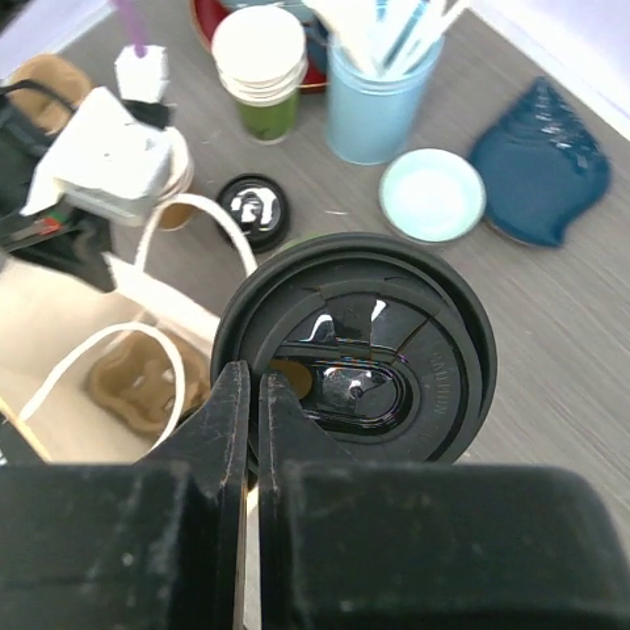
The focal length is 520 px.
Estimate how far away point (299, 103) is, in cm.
65.7
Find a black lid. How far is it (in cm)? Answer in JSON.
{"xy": [252, 197], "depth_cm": 58.0}
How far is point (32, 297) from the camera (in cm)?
37.5
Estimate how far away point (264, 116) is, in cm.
57.6
